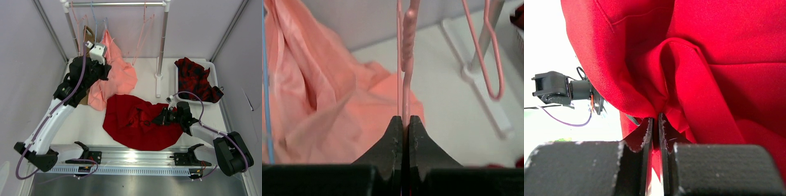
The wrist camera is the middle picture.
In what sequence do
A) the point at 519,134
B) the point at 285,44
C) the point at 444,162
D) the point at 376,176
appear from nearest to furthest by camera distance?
the point at 376,176 < the point at 444,162 < the point at 285,44 < the point at 519,134

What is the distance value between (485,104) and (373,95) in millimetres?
264

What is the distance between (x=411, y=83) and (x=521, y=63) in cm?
30.2

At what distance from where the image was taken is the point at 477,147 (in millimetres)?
541

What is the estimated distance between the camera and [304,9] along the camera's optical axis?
36.7 centimetres

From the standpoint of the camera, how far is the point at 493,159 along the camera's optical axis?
52.5 centimetres

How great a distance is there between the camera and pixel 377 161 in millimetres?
81

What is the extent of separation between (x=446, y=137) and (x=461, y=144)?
37 mm

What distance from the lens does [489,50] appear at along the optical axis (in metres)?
0.668

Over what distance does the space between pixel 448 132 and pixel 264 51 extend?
0.399 meters

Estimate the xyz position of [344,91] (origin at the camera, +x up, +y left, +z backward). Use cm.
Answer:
(0.9, 6.6, -34.8)

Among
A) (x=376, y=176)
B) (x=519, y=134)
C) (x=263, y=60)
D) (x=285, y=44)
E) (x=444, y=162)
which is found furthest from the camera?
(x=519, y=134)

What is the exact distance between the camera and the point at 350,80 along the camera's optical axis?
352 millimetres

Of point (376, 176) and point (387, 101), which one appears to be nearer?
point (376, 176)

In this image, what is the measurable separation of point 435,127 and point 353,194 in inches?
21.58

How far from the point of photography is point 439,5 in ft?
2.199

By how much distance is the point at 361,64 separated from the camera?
606mm

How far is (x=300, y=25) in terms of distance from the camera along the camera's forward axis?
1.244 ft

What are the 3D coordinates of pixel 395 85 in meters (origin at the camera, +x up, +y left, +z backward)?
(0.031, -0.008, -0.601)

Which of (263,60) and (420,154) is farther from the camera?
(263,60)

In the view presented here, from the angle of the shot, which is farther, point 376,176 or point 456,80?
point 456,80

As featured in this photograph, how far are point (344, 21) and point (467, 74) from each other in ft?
1.063

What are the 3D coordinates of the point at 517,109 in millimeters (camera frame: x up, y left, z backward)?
(-28, -301, -580)
